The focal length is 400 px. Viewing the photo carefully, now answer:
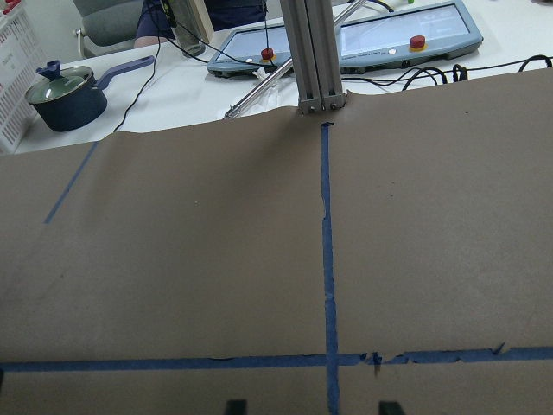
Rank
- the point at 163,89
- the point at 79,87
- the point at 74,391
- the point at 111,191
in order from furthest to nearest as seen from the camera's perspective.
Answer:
the point at 163,89 → the point at 79,87 → the point at 111,191 → the point at 74,391

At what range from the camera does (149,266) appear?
0.459 meters

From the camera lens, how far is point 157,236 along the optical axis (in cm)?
49.1

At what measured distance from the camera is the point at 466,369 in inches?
12.02

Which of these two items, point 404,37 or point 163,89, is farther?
point 163,89

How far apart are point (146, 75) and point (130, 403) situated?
0.957m

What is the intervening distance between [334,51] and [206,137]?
232mm

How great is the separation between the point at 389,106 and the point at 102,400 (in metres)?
0.494

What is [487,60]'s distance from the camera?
77.0cm

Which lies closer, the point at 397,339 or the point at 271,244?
the point at 397,339

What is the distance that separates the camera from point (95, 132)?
0.944m

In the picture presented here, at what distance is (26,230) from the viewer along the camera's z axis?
562mm

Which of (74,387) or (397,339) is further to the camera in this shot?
(74,387)

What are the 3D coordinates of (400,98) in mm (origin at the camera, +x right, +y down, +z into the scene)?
(177, -156, 575)

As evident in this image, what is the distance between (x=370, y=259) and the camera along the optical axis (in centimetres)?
39.6

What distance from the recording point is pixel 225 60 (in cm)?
98.2

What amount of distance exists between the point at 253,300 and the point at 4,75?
94.3 cm

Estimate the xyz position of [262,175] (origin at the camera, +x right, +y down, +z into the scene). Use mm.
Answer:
(-20, -41, 527)

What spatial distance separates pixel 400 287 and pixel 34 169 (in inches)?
24.59

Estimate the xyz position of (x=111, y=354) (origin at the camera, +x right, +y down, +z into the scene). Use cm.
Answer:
(-16.2, 14.4, 38.9)

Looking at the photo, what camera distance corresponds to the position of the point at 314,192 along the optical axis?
1.577ft

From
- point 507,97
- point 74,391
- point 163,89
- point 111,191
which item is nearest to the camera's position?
point 74,391

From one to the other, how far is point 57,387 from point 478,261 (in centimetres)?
41.0
